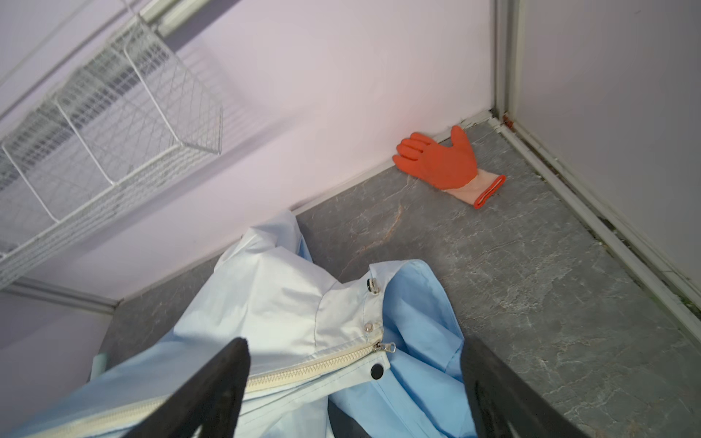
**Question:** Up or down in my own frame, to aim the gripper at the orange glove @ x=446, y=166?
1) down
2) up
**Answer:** 1

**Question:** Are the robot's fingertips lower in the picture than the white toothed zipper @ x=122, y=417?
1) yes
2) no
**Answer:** 2

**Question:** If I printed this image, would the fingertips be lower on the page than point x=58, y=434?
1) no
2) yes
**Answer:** 1

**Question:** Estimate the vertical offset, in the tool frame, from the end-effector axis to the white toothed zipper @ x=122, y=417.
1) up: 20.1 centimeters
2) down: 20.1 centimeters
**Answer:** 2

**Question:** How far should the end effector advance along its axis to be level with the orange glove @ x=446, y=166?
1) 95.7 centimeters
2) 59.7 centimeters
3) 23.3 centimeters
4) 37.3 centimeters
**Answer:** 4

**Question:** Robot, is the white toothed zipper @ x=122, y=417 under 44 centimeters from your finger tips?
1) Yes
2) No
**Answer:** 1

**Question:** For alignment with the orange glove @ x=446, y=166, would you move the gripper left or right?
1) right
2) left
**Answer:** 1

